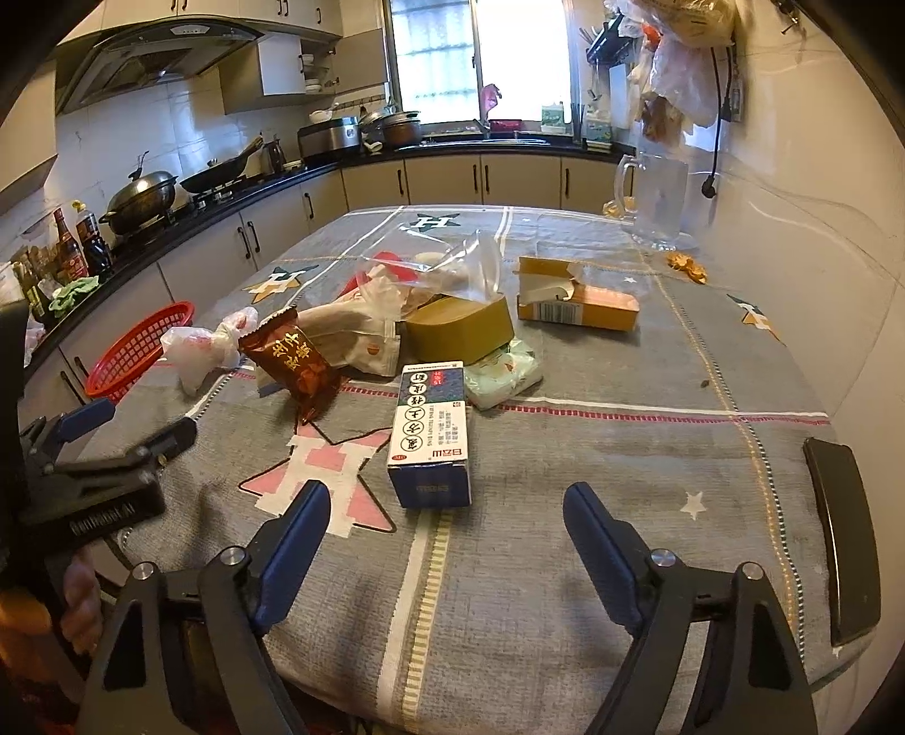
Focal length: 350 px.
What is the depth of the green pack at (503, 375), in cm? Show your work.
Actual span ≈ 3.2 cm
Edge pixels: (491, 355), (515, 396)
Span in pixels = √((515 − 491)² + (396 − 355)²) = 48 px
Distance = focal length × actual span ÷ span in pixels = 350 × 3.2 ÷ 48 = 23.3 cm
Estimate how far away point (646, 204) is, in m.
0.417
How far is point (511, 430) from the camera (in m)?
0.203
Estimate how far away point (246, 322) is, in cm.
27.9
